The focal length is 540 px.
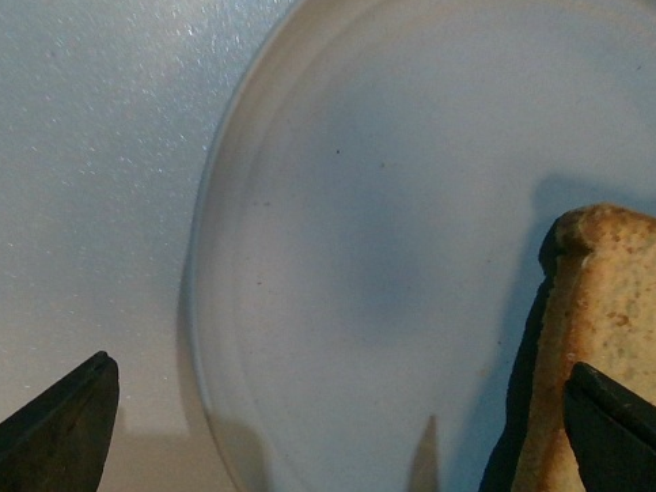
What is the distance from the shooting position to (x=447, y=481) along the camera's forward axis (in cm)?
15.0

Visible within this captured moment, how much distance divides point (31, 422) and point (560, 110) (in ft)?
0.491

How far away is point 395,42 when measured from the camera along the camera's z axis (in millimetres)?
145

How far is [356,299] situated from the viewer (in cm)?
14.4

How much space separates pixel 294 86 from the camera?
0.138m

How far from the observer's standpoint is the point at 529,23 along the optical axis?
0.507 ft

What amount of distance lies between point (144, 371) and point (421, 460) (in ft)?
0.257

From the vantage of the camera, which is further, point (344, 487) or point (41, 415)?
point (344, 487)

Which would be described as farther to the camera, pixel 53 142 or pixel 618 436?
pixel 53 142

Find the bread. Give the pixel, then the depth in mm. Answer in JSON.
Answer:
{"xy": [629, 322], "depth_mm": 137}

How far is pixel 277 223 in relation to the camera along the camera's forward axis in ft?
0.455

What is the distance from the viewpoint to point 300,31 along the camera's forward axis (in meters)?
0.135

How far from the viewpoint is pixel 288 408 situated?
13.9 cm

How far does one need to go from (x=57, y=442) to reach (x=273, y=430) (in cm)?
6.9

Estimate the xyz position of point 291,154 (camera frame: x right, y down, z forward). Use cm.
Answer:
(-1.0, -2.3, 13.9)

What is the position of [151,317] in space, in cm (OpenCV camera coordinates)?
(-4.5, 1.8, 13.5)

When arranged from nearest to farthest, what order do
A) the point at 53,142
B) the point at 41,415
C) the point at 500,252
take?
the point at 41,415, the point at 53,142, the point at 500,252

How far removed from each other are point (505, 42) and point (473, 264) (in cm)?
6.1

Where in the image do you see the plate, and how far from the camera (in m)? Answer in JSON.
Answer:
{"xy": [398, 200], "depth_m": 0.146}
